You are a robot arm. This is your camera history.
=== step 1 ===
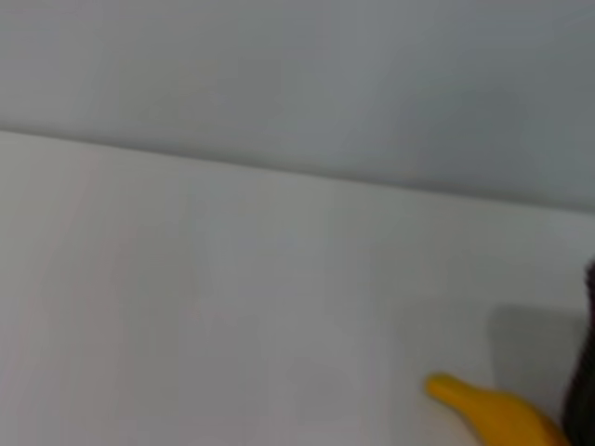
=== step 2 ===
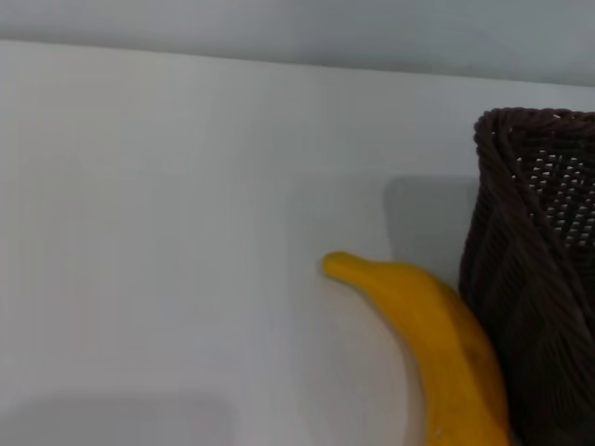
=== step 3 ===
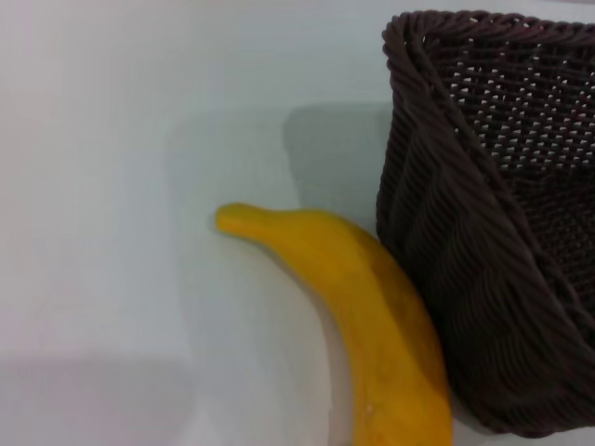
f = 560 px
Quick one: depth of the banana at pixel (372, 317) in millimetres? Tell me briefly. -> It's 244 millimeters away.
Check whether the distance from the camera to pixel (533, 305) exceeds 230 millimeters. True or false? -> False
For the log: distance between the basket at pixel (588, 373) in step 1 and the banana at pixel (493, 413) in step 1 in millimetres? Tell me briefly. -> Around 58 millimeters.
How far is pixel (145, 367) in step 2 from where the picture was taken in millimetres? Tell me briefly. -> Its depth is about 284 millimeters.
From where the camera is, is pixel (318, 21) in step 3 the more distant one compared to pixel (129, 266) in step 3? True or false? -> True
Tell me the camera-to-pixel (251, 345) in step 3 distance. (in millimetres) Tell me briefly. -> 255 millimeters, roughly.
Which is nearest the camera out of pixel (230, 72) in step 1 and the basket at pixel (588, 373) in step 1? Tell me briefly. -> That's the basket at pixel (588, 373) in step 1.
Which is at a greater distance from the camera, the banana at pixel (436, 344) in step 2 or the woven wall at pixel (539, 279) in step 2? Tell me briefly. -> The banana, I'd say.
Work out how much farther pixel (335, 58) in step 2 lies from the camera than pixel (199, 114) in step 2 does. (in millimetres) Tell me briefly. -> Something like 85 millimeters.
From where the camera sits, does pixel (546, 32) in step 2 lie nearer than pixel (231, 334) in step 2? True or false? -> False
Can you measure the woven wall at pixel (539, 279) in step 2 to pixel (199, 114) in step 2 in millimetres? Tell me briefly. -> I get 259 millimeters.
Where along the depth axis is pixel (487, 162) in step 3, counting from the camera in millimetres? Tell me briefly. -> The depth is 206 millimeters.
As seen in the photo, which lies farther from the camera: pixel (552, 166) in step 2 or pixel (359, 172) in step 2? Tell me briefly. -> Pixel (359, 172) in step 2 is deeper.
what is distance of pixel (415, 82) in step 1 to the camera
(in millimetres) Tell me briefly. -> Pixel (415, 82) in step 1 sits about 452 millimeters away.
